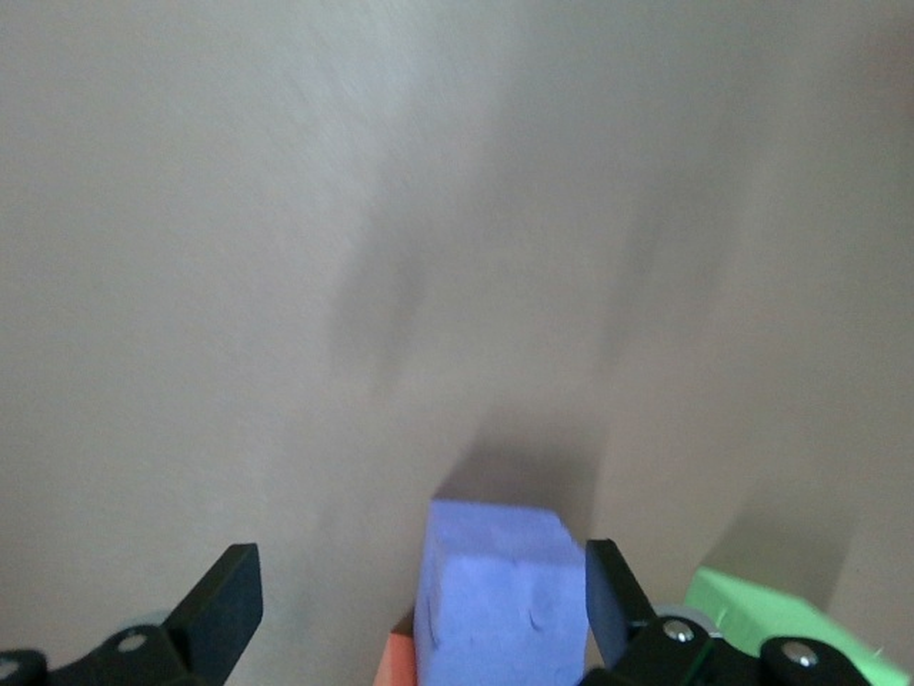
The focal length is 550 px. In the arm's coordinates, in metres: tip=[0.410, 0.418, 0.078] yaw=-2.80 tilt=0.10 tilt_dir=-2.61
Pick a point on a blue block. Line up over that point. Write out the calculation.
Blue block: at (500, 599)
Going straight down, the gripper lands at: (416, 461)
Offset right in the picture ≈ 0.027 m
Offset up in the picture ≈ -0.033 m
Picture right, in the arm's axes = (cos(yaw), sin(yaw)) = (cos(-2.80), sin(-2.80)) = (-0.942, -0.335)
Picture up, in the arm's axes = (-sin(yaw), cos(yaw)) = (0.335, -0.942)
Move = offset right * picture right + offset up * picture up = 0.027 * (-0.942, -0.335) + (-0.033) * (0.335, -0.942) = (-0.036, 0.022) m
Goal = tip + move = (0.410, 0.418) + (-0.036, 0.022) = (0.374, 0.440) m
Distance to move = sqrt((-0.036)^2 + 0.022^2) = 0.042 m
Lined up before the move (within 0.02 m)? 0.042 >= 0.02, so no
